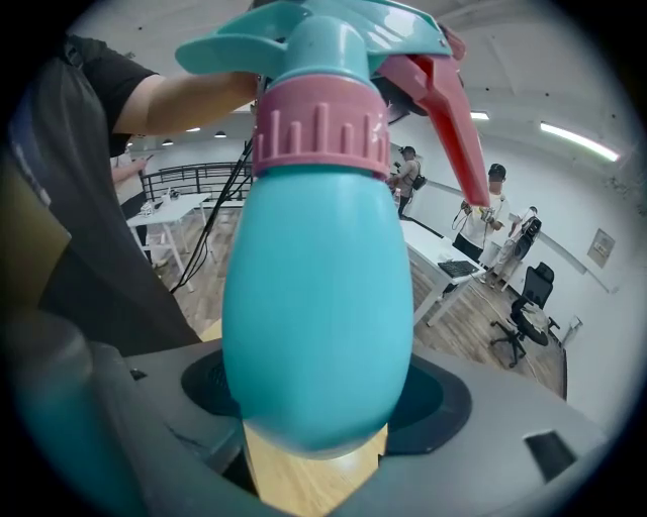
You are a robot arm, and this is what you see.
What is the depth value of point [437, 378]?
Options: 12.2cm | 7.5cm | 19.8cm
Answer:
7.5cm
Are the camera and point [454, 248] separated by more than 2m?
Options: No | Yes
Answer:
No
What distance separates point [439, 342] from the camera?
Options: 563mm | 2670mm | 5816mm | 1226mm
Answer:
1226mm
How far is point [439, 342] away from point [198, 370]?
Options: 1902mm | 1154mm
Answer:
1902mm
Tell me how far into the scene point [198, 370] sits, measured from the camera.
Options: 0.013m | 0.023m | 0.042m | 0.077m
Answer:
0.077m
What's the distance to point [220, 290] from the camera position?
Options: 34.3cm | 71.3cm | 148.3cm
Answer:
148.3cm
